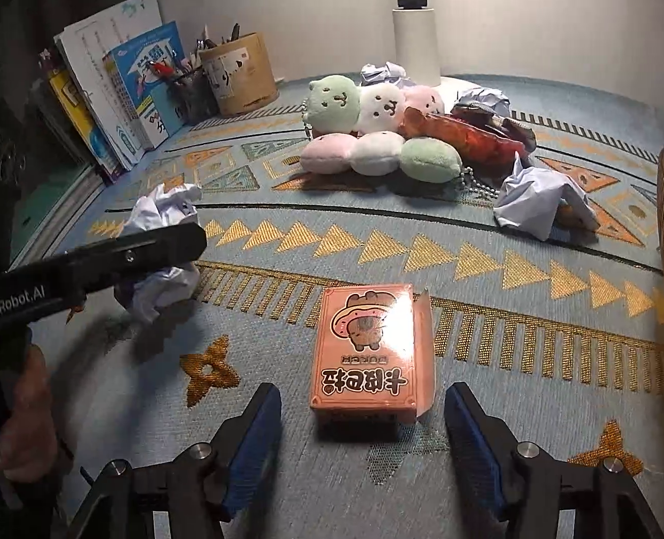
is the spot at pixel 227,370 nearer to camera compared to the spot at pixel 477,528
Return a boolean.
False
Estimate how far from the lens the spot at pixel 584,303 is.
Approximately 12.3 centimeters.
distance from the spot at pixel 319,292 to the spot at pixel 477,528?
Approximately 13.6 centimeters.
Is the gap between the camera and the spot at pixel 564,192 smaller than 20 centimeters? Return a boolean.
True
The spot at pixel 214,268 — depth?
Approximately 19.9 centimeters.
